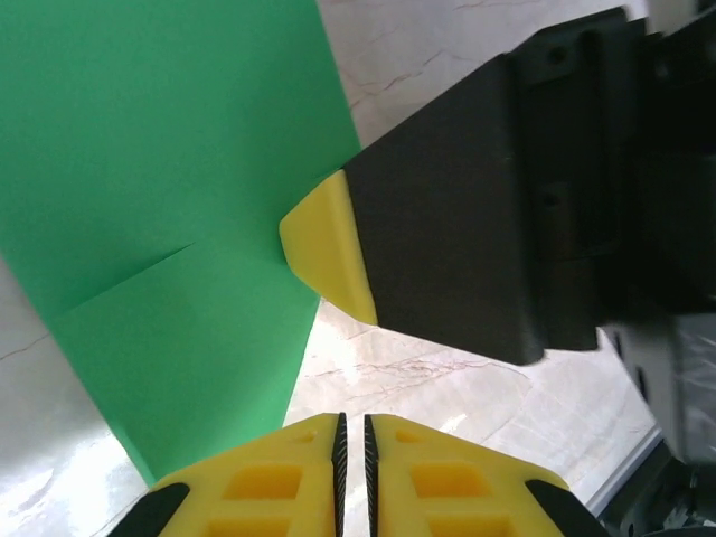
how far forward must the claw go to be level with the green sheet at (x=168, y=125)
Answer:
1.7 inches in the pointing direction.
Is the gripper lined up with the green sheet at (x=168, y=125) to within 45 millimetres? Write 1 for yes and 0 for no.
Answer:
0
